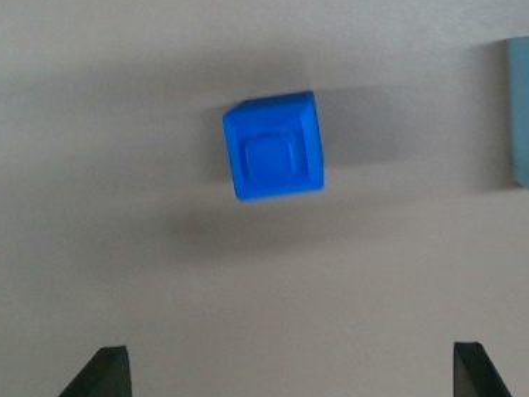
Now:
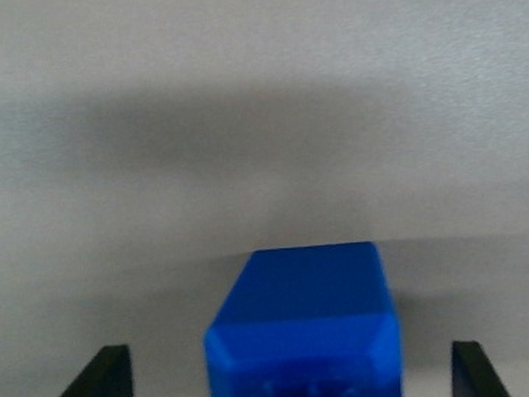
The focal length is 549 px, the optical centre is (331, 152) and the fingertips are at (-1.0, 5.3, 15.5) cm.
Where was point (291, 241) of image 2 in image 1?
[263, 92]
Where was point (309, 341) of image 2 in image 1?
[269, 115]
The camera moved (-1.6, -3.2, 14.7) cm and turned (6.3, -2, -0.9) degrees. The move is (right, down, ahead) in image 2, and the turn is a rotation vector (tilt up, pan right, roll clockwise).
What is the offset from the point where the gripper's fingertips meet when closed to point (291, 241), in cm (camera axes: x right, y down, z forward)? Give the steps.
In image 1: (263, 92)
Lens distortion: small
Corrected for the turn = (263, 92) rotated by (-6.3, 2, 0.9) degrees = (283, 152)
Parallax in y = 152 − 241 = -89 px
Pixels from centre = 152 − 152 = 0 px
Depth = (focal length × move down − pixels from centre × move ahead) ÷ parallax = (549 × (-3.2) − 0 × 14.7) ÷ (-89) = (-1756.8 − 0) ÷ (-89) = -1756.8 ÷ (-89) = 19.7 cm
Right of the camera = (x − centre x) × depth ÷ focal length = (291 − 331) × 19.7 ÷ 549 = -1.4 cm
Down from the camera = (y − centre y) × depth ÷ focal length = (241 − 152) × 19.7 ÷ 549 = 3.2 cm
Offset = (right, down, depth) − fingertips = (-1.4, 3.2, 19.7) − (-1.0, 5.3, 15.5) = (-0.4, -2.1, 4.2) cm
Between the fingers? no
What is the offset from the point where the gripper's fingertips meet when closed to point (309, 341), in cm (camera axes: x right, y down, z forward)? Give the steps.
In image 1: (269, 115)
Lens distortion: small
Corrected for the turn = (269, 115) rotated by (-6.3, 2, 0.9) degrees = (289, 175)
Parallax in y = 175 − 341 = -166 px
Pixels from centre = 175 − 152 = 23 px
Depth = (focal length × move down − pixels from centre × move ahead) ÷ parallax = (549 × (-3.2) − 23 × 14.7) ÷ (-166) = (-1756.8 − 338.1) ÷ (-166) = -2094.9 ÷ (-166) = 12.6 cm
Right of the camera = (x − centre x) × depth ÷ focal length = (309 − 331) × 12.6 ÷ 549 = -0.5 cm
Down from the camera = (y − centre y) × depth ÷ focal length = (341 − 152) × 12.6 ÷ 549 = 4.3 cm
Offset = (right, down, depth) − fingertips = (-0.5, 4.3, 12.6) − (-1.0, 5.3, 15.5) = (0.5, -1.0, -2.9) cm
Between the fingers? maybe
